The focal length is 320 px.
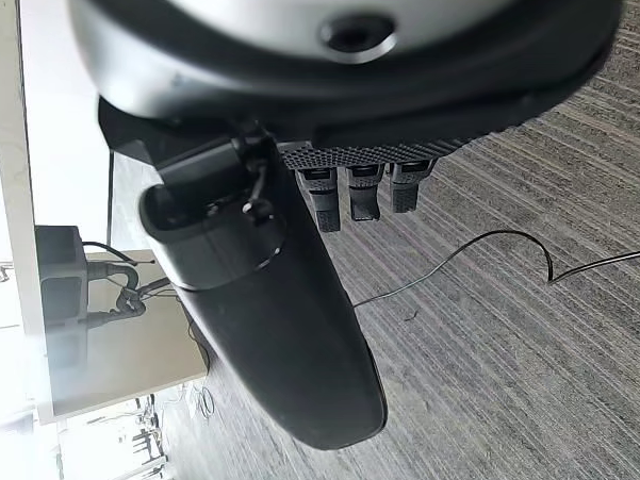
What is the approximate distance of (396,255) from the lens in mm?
851

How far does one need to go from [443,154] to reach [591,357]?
65.8cm

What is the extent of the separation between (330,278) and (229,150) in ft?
0.130

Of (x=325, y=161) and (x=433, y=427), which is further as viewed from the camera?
(x=433, y=427)

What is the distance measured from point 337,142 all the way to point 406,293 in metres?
0.809

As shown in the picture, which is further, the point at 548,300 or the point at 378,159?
the point at 548,300

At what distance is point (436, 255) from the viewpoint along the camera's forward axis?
2.492 ft

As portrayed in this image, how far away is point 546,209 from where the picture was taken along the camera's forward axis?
58.5cm

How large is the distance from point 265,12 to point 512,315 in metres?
0.730

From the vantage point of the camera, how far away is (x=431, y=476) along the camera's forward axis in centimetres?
78.1

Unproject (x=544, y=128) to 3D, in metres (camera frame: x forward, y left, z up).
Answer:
(0.583, -0.402, 0.200)

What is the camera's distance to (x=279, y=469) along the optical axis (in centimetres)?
138.7

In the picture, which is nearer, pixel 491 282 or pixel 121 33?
pixel 121 33

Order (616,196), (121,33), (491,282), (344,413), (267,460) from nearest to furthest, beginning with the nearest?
(121,33) → (344,413) → (616,196) → (491,282) → (267,460)

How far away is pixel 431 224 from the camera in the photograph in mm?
765

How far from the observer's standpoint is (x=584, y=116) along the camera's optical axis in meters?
0.540

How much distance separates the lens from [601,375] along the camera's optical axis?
1.729ft

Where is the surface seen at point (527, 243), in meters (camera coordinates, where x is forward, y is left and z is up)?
(0.608, -0.392, -0.006)

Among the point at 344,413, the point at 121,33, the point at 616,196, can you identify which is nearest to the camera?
the point at 121,33

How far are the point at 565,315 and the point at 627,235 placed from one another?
6.36 inches

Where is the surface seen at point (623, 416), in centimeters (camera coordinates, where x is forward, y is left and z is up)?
(50.3, -49.0, -28.6)

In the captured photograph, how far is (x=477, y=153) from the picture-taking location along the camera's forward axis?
2.220 ft
